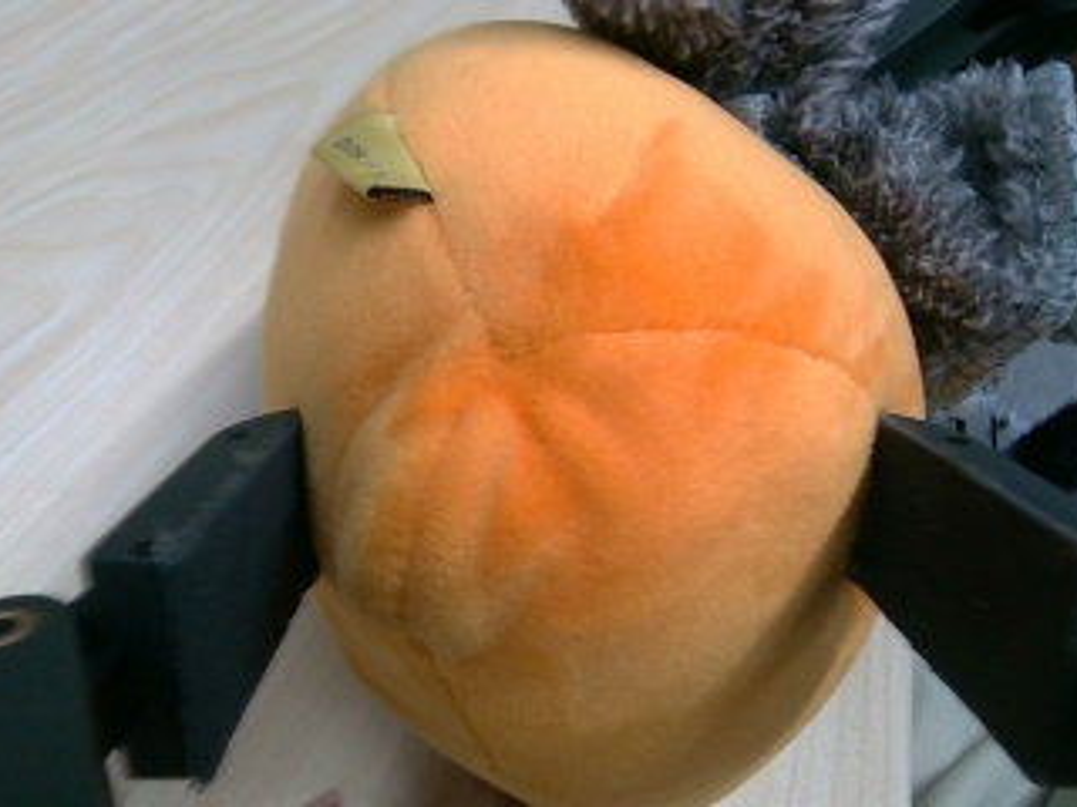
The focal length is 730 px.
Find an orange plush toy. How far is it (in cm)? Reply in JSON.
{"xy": [590, 348], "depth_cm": 7.8}
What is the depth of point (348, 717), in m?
0.140
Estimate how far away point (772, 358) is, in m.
0.081
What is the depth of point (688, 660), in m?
0.079
